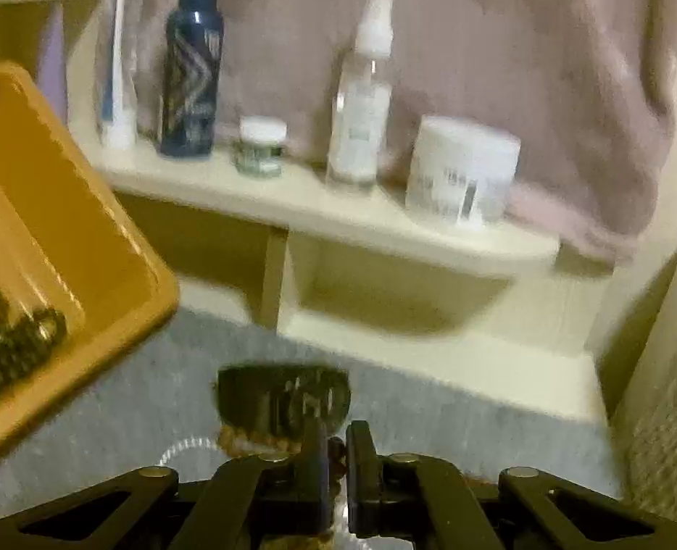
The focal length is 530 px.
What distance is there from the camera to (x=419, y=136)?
316 mm

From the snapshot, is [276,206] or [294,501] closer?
[294,501]

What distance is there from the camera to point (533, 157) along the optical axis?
13.31 inches

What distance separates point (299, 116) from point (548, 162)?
173mm

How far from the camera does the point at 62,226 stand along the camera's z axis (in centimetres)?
32.6

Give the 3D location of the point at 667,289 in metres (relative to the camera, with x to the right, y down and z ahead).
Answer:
(0.267, 0.009, 0.382)

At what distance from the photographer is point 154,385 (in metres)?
0.29

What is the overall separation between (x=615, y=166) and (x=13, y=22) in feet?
1.71

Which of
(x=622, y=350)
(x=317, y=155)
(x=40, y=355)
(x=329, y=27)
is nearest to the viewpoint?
(x=40, y=355)

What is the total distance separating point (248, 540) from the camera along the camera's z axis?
2.80 inches

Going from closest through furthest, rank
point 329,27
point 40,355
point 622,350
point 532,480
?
point 532,480 → point 40,355 → point 329,27 → point 622,350

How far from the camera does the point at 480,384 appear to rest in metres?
0.35

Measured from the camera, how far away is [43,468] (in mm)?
223

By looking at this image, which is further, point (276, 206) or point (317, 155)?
point (317, 155)

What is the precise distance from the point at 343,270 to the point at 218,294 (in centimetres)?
9.8

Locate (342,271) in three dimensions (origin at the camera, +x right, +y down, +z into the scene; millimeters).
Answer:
(3, -3, 422)

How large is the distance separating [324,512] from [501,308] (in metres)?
0.34

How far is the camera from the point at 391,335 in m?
0.39

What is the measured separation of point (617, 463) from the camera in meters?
0.28

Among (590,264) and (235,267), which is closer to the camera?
(590,264)

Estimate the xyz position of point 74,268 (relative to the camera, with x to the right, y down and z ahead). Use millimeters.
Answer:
(-177, -6, 333)

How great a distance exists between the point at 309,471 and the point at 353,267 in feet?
1.07

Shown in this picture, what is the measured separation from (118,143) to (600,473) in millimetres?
394
